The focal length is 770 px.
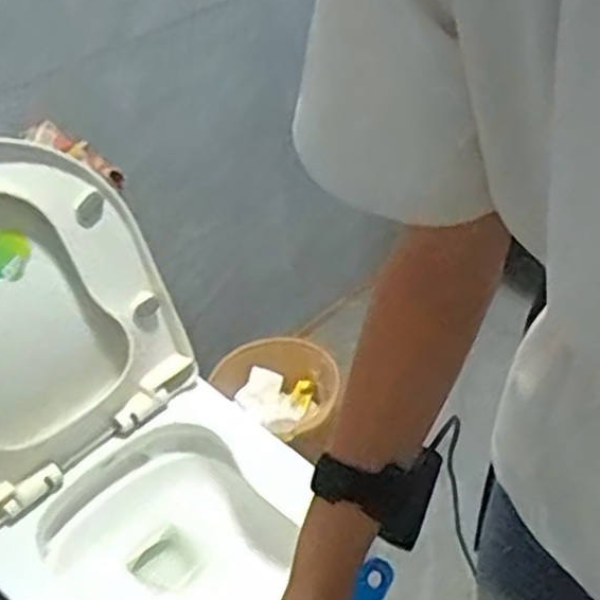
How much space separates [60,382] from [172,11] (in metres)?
0.619

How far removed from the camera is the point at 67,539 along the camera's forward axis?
3.734 feet

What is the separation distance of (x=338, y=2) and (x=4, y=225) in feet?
2.492

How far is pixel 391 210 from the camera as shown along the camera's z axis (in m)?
0.353

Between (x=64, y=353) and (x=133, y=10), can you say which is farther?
(x=133, y=10)

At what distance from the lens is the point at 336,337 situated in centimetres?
182.4

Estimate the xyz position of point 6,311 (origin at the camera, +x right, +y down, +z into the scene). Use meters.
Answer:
(-0.358, 0.018, 1.014)

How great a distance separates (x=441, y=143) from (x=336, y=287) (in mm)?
1580

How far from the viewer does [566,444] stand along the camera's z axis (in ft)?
1.376

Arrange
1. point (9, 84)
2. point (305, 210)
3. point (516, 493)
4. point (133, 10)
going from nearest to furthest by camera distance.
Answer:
point (516, 493) → point (9, 84) → point (133, 10) → point (305, 210)

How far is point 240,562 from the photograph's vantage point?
1.352m

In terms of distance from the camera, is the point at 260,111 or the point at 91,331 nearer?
the point at 91,331

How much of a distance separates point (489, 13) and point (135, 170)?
1114 millimetres

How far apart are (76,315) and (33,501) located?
0.262 metres

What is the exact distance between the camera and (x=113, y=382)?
111.0 centimetres

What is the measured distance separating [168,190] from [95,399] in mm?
450

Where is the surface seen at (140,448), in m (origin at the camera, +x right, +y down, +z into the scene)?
(-0.239, 0.230, 1.199)

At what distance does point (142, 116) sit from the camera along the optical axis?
1.305 meters

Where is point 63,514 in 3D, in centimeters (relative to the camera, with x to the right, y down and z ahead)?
(-33.3, 30.9, 112.6)

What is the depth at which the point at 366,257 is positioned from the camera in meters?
1.942

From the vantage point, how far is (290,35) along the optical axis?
1422 millimetres

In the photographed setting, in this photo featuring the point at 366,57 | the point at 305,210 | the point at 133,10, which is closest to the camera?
the point at 366,57

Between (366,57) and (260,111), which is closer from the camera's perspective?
(366,57)
